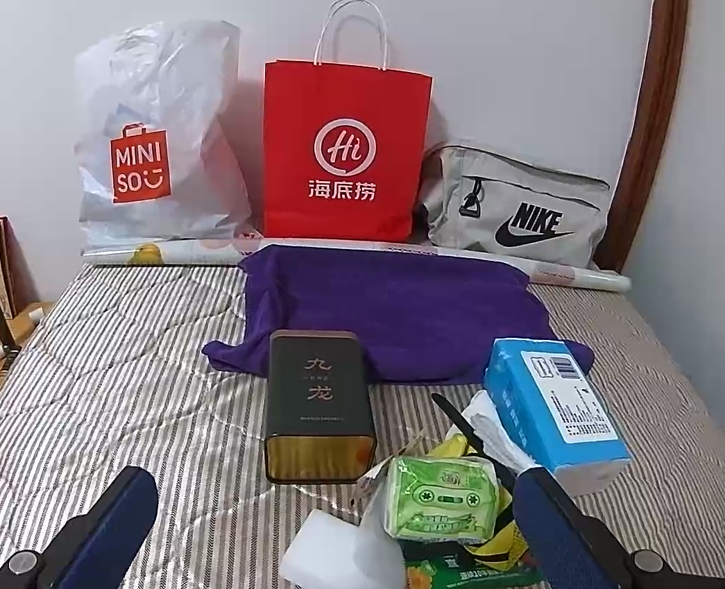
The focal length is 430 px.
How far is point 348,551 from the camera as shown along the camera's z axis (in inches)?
9.16

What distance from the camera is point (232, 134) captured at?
63.7cm

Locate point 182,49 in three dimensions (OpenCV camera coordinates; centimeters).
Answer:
(-21.9, -32.1, 44.4)

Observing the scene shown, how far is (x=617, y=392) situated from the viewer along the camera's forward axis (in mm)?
453

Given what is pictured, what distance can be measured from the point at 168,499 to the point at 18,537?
5.44 inches

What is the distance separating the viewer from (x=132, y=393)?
14.12 inches

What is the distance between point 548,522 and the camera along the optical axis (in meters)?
0.084

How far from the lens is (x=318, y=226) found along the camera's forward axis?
2.082 feet

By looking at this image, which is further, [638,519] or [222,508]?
[638,519]

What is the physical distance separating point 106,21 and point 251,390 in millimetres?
646

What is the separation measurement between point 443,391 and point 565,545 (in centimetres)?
35.2

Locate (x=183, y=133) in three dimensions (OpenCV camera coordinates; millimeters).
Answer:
(-219, -209, 477)

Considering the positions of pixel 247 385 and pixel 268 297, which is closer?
pixel 247 385

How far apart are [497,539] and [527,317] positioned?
0.315 metres

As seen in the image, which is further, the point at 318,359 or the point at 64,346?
the point at 64,346

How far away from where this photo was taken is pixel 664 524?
29.6 centimetres

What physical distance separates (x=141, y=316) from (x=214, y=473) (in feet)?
0.809

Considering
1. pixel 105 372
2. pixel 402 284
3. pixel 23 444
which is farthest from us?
pixel 402 284

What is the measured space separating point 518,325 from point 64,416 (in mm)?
515

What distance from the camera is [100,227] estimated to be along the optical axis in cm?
52.7

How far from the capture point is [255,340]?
1.275 ft

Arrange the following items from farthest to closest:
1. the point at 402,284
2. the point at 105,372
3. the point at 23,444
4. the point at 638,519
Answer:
1. the point at 402,284
2. the point at 105,372
3. the point at 638,519
4. the point at 23,444

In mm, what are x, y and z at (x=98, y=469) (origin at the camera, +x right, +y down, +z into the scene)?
(-218, 139, 281)
